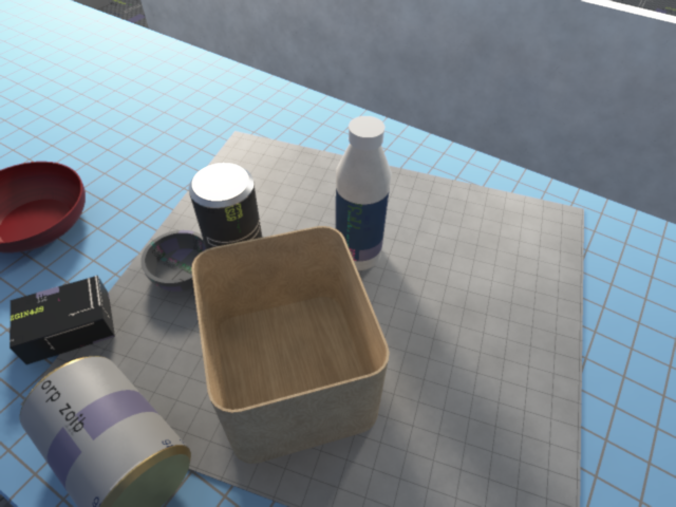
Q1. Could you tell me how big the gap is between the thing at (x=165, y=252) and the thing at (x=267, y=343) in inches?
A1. 2

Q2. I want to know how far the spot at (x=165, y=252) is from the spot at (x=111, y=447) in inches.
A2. 9

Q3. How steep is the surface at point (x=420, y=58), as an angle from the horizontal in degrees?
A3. 90

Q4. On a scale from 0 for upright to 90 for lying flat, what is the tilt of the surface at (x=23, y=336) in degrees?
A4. 89

